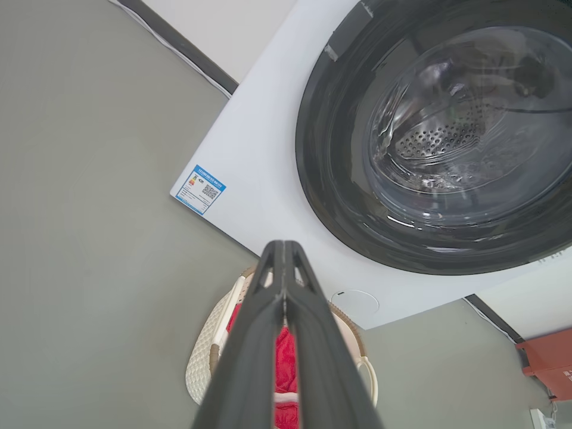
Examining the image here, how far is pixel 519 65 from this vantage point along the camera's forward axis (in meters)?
0.349

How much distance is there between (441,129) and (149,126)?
66.1 cm

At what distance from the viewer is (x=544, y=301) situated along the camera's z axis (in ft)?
3.577

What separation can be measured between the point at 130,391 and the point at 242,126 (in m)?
0.446

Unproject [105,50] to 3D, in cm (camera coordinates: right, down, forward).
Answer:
(-49.5, -45.0, 77.5)

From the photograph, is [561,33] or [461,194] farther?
[461,194]

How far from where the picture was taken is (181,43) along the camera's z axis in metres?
1.004

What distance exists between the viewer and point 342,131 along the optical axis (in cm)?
43.9

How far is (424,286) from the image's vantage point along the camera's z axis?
0.622m

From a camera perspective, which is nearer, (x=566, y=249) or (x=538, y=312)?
(x=566, y=249)

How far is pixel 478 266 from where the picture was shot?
0.520 m

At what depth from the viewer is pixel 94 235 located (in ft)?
1.726

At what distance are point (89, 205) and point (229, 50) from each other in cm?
72.4

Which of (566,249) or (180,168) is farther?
(180,168)

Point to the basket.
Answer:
(202, 357)

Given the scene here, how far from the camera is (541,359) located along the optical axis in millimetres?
1106

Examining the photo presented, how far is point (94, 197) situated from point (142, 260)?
15.5cm

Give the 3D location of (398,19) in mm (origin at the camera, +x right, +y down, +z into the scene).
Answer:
(130, -225, 325)
